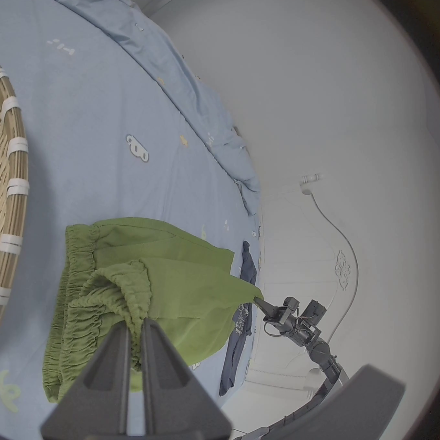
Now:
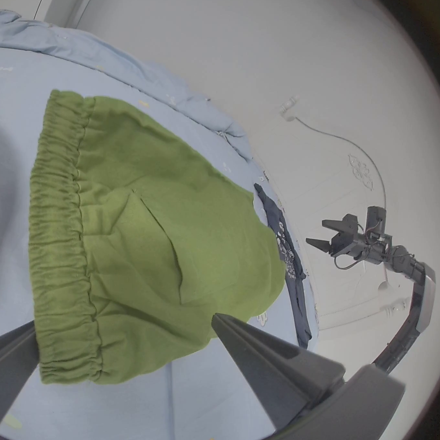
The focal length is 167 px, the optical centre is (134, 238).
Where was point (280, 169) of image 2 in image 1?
[274, 231]
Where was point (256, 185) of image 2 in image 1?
[245, 243]
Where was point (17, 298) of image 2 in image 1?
[35, 335]
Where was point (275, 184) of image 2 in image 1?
[263, 243]
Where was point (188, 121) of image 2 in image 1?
[214, 166]
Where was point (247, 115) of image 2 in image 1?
[270, 168]
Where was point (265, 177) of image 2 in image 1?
[258, 233]
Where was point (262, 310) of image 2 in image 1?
[196, 361]
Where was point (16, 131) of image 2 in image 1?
[56, 163]
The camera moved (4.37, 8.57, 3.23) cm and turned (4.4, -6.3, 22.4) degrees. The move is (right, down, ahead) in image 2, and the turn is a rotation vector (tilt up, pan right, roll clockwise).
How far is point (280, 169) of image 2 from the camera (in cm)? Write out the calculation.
Same point in image 1: (274, 231)
Lens distortion: too large to triangulate
Depth ~ 81.4 cm
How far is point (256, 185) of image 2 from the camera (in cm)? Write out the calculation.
Same point in image 1: (245, 243)
Lens distortion: too large to triangulate
Depth ~ 56.8 cm
